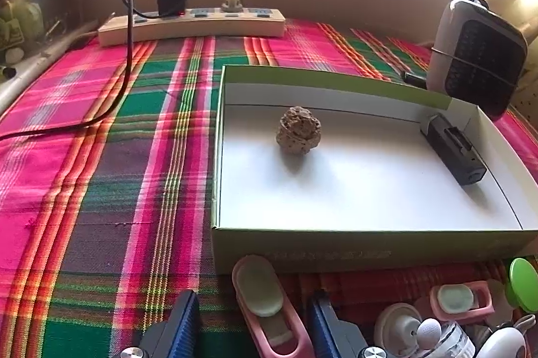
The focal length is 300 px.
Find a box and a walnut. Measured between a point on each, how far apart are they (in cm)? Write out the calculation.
Box: pixel (371, 199), depth ≈ 16.9 cm
Walnut: pixel (299, 133), depth ≈ 16.9 cm
Offset across the image ≈ 5.8 cm
Depth offset = 16.9 - 16.9 = 0.0 cm
Distance = sqrt(offset across the image^2 + depth offset^2) = sqrt(5.8^2 + 0.0^2) = 5.8 cm
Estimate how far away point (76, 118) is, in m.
0.205
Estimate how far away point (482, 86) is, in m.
0.229
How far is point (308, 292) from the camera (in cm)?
13.3
